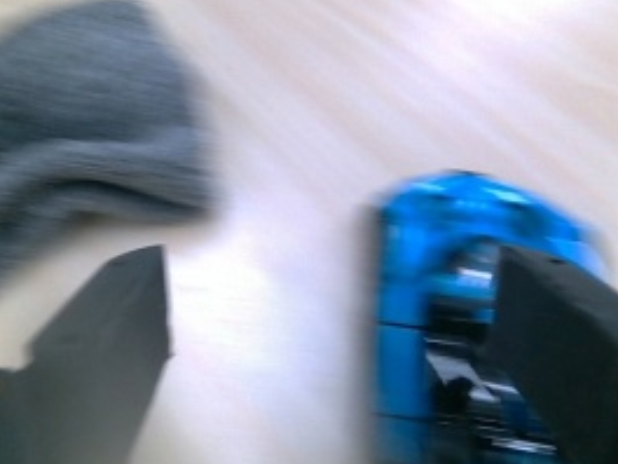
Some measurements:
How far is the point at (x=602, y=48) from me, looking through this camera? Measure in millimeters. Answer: Roughly 240 millimeters from the viewpoint.
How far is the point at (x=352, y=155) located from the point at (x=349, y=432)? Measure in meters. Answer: Roughly 0.102 meters in a straight line.
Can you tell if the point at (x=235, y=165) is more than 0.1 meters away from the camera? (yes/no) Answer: yes
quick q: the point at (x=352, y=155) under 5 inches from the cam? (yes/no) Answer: no
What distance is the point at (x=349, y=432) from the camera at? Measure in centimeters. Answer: Approximately 14.7 centimeters.
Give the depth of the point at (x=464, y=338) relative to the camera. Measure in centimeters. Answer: The depth is 12.8 centimeters.
